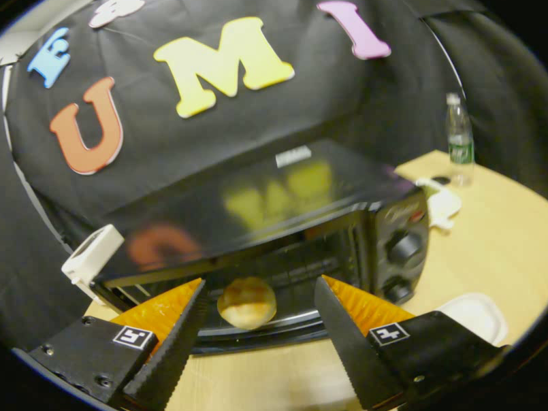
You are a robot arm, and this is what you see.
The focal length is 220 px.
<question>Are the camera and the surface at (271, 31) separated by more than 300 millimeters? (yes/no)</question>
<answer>Yes</answer>
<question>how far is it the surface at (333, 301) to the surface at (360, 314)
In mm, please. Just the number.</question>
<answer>22</answer>
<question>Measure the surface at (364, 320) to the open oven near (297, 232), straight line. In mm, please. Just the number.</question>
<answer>78</answer>
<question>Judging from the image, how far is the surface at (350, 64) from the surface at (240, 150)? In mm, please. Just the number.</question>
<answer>454</answer>
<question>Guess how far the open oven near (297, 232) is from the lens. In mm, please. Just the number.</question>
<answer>143</answer>
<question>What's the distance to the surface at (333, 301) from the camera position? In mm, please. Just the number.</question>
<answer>116</answer>
